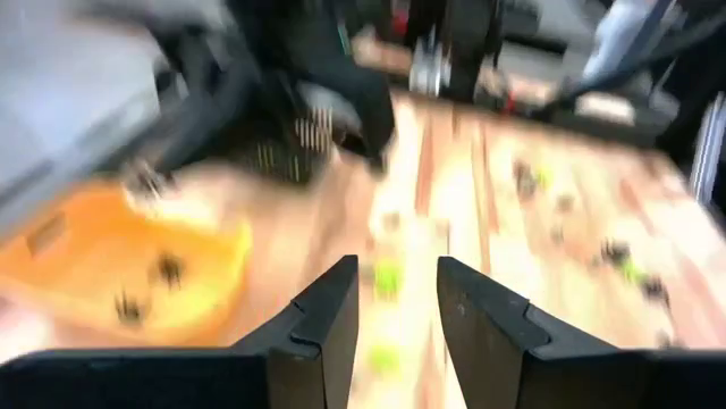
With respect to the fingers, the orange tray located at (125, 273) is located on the left.
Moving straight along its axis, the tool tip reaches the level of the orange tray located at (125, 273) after 16.8 centimeters.
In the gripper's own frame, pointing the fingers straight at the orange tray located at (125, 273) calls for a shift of 21.0 centimeters left and 9.8 centimeters down.
